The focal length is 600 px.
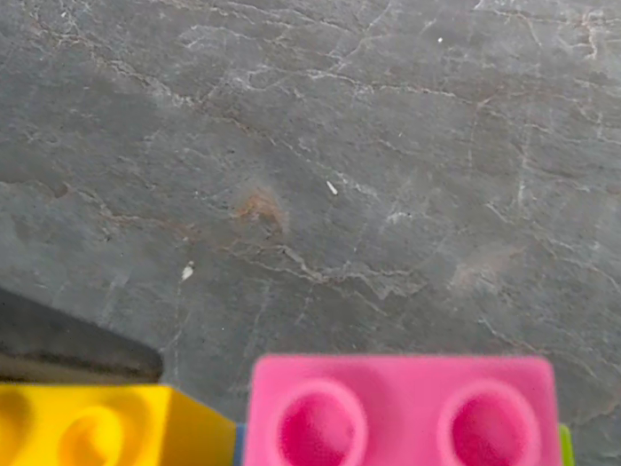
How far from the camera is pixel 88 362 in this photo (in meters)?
0.088

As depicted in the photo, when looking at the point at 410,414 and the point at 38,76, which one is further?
the point at 38,76

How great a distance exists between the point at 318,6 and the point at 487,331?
137mm

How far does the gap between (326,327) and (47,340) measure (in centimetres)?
10.9

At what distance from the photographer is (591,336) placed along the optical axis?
0.172 m

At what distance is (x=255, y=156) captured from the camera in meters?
0.214

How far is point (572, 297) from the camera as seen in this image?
0.177 meters

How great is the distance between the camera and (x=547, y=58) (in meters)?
0.211

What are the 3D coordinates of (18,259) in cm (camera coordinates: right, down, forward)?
(-9.3, 0.7, 21.2)

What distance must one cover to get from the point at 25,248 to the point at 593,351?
0.603ft

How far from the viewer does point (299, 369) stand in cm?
6.3

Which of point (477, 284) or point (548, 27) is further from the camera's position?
point (548, 27)

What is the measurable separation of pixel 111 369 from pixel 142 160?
0.140m

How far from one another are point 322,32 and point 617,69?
0.114m

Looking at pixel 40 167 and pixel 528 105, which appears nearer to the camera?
pixel 528 105

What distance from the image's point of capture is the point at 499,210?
191 millimetres

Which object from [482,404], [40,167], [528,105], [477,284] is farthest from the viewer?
[40,167]

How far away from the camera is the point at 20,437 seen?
87mm

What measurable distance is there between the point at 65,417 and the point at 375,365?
47 mm

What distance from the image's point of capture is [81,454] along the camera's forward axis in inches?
3.38

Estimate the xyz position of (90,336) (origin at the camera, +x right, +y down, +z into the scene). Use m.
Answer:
(-0.029, 0.013, 0.089)

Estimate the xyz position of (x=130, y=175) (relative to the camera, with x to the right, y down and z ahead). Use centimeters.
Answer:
(-6.1, -2.0, 21.9)

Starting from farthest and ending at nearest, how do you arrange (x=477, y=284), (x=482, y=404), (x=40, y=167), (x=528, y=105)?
(x=40, y=167)
(x=528, y=105)
(x=477, y=284)
(x=482, y=404)
